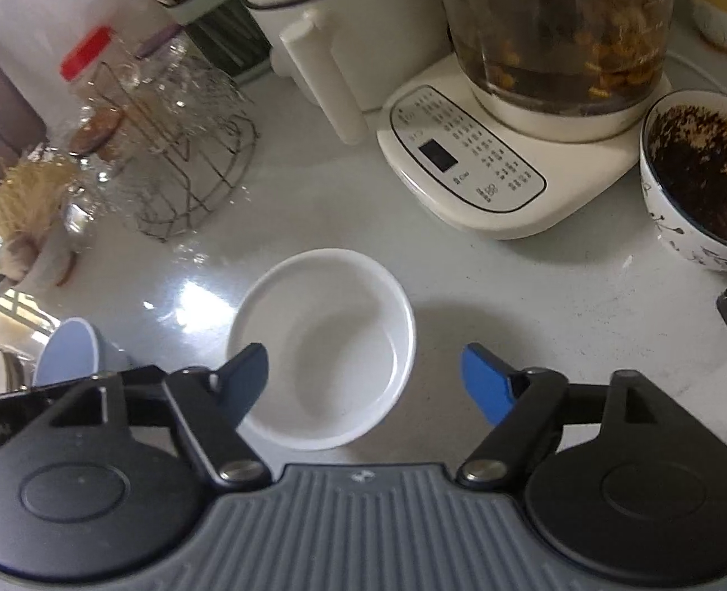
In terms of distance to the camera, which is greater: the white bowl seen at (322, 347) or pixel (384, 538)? Probably the white bowl seen at (322, 347).
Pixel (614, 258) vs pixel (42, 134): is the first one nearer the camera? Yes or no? Yes.
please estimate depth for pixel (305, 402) Depth: 26.1 cm.
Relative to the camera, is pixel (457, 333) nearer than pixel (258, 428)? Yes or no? No.
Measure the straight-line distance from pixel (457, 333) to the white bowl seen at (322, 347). Around 8.8 cm.
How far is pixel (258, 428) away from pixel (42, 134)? Just about 56.0 cm.
